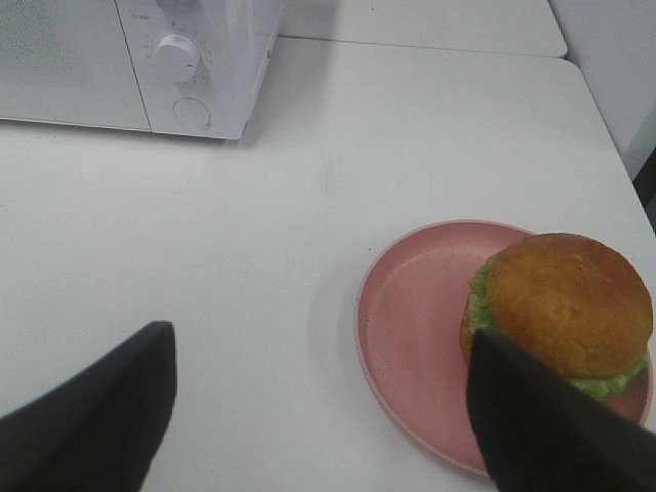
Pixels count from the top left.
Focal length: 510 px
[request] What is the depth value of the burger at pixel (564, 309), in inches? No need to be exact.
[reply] 12 in
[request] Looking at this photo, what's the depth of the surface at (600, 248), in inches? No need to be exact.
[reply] 13 in
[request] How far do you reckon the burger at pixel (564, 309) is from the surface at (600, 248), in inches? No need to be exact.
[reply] 2 in
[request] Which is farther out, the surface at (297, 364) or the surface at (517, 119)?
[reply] The surface at (517, 119)
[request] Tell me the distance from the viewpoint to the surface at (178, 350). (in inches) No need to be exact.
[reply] 15 in
